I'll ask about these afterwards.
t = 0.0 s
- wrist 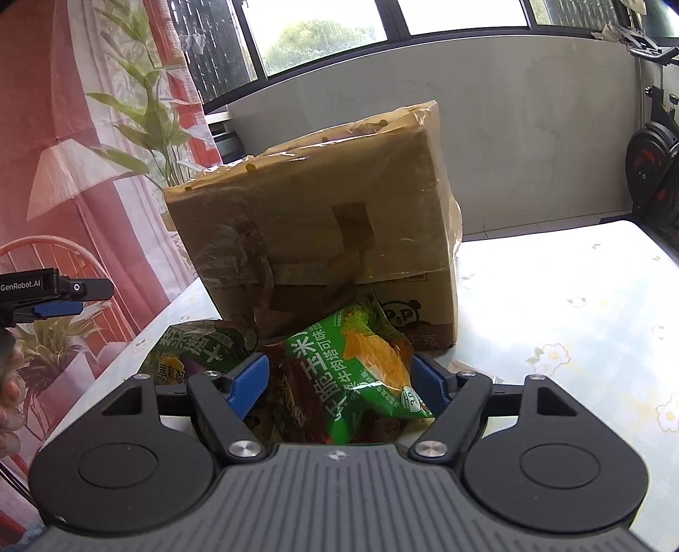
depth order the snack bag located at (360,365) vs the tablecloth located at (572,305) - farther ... the tablecloth
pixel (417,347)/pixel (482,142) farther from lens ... pixel (482,142)
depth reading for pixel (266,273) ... 31.7 cm
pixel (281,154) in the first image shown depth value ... 24.6 cm
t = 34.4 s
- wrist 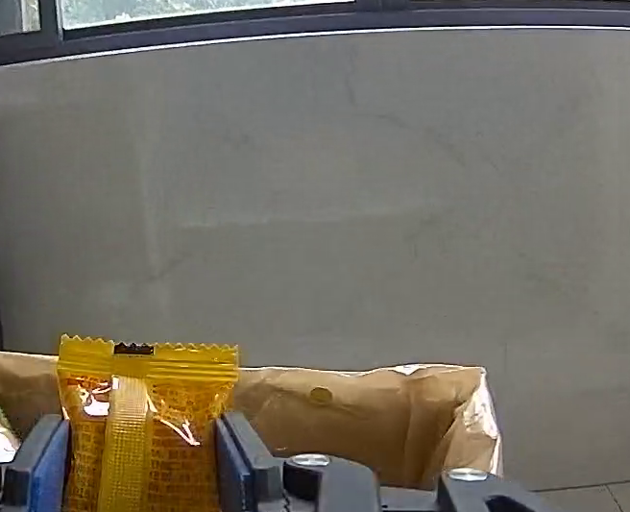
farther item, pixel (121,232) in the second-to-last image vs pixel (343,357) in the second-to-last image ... pixel (121,232) in the second-to-last image
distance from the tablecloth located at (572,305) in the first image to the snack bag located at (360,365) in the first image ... 26.2 cm
